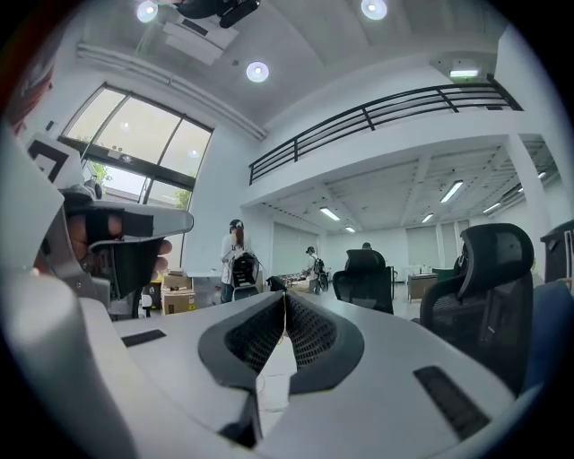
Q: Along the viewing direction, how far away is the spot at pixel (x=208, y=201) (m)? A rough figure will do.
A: 2.57 metres
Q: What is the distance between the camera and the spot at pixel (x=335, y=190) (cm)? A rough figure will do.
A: 279 centimetres
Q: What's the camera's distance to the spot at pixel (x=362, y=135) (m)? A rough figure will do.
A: 1.52 metres
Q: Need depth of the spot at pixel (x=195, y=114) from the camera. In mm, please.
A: 2353 millimetres
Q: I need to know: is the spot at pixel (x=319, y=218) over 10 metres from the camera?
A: No
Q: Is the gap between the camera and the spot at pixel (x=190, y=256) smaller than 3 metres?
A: Yes
